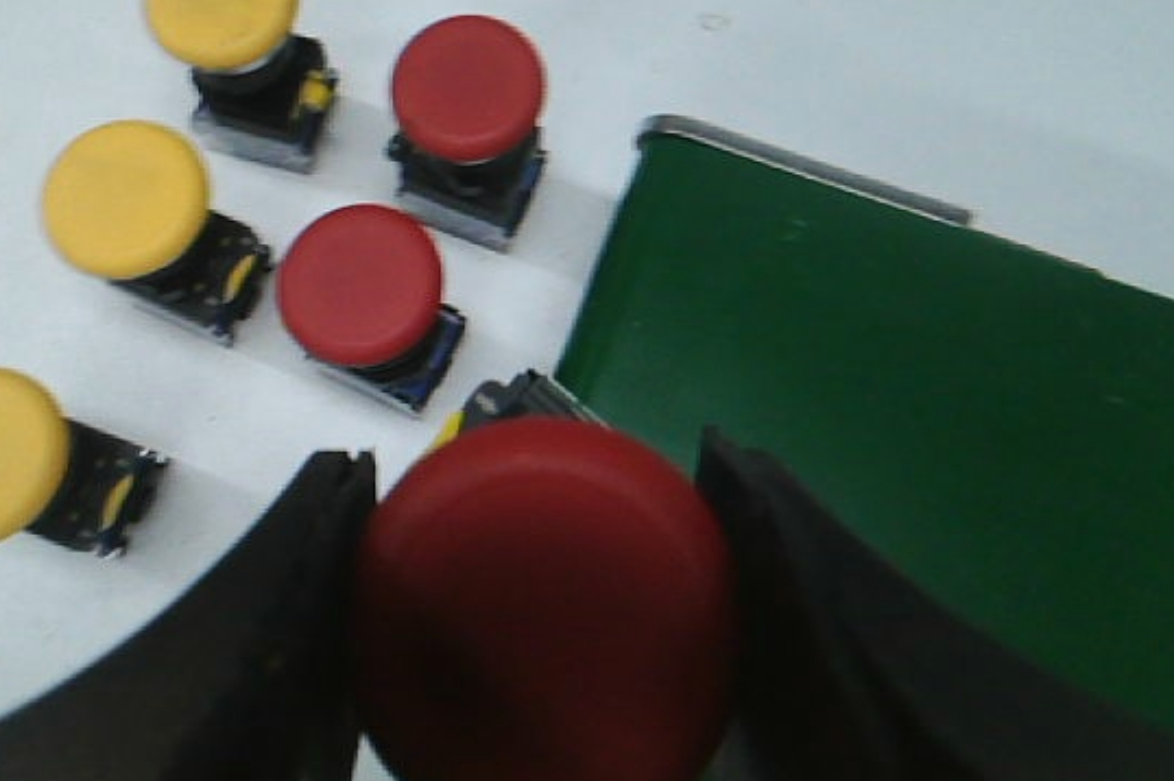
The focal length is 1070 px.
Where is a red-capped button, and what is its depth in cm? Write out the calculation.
Location: (546, 631)
Opposite edges: (352, 631), (736, 631)
Size in the image = 736 - 352 = 384 px
Physical size ≈ 3.7 cm
Distance from the camera = focal length · physical size / size in the image = 1070 · 3.7 / 384 = 10.3 cm
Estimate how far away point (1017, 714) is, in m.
0.07
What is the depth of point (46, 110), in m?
0.33
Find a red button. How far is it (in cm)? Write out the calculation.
Location: (470, 75)
Opposite edges: (393, 89), (544, 89)
Size in the image = 544 - 393 = 151 px
Physical size ≈ 3.6 cm
Distance from the camera = focal length · physical size / size in the image = 1070 · 3.6 / 151 = 25.5 cm
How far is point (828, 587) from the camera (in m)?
0.09
